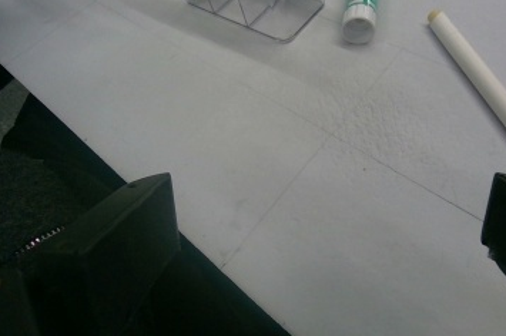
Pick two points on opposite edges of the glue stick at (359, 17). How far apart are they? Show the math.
Real size: about 2.3 cm
Edges: (344, 17), (375, 19)
Size in the image = sqrt((375 - 344)^2 + (19 - 17)^2) = 31 px
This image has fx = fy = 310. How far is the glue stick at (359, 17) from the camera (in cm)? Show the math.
Depth = focal length * real size / size in the image = 310 * 2.3 / 31 = 23.0 cm
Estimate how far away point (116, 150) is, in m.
0.230
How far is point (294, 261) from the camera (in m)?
0.176
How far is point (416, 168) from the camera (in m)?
0.190
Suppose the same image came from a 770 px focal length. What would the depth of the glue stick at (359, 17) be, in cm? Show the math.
Depth = focal length * real size / size in the image = 770 * 2.3 / 31 = 57.1 cm
